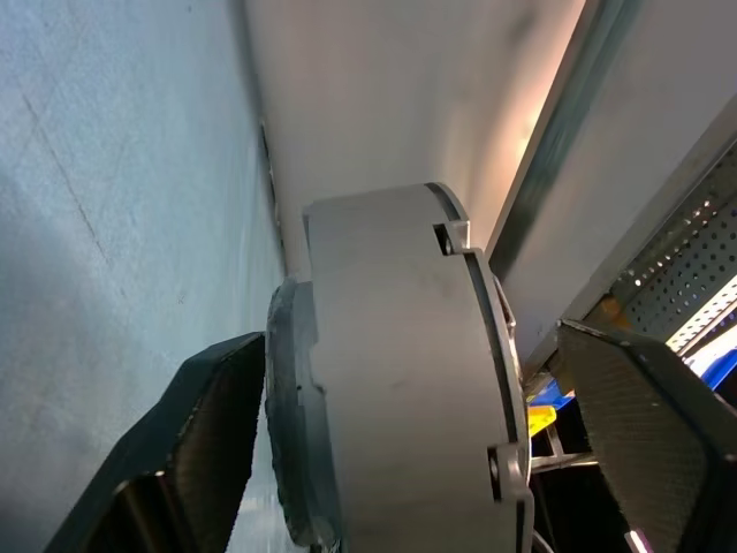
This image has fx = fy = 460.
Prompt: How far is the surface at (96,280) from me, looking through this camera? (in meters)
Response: 0.154 meters

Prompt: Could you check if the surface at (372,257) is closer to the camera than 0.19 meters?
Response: yes

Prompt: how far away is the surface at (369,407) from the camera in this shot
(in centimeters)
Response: 7.6 centimeters

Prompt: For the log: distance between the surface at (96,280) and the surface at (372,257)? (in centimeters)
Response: 11.4 centimeters

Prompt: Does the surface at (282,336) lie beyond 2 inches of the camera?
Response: yes

